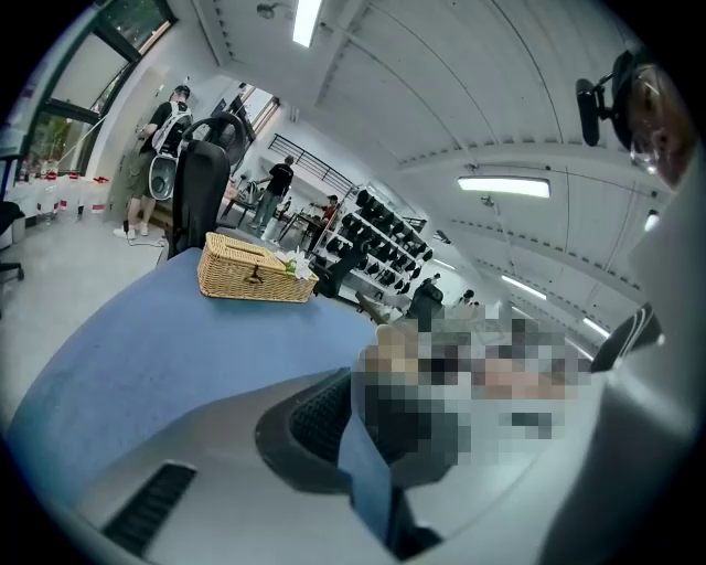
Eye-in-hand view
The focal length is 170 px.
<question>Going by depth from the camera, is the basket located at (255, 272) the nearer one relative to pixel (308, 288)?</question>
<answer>Yes.</answer>
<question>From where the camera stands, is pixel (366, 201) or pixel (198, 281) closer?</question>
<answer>Pixel (198, 281).</answer>
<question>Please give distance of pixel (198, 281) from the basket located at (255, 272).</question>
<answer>14 cm.</answer>
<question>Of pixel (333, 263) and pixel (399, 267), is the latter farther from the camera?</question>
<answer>Yes.</answer>
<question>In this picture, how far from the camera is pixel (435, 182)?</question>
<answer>266 cm.</answer>
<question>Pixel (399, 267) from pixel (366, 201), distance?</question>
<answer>149 cm.</answer>
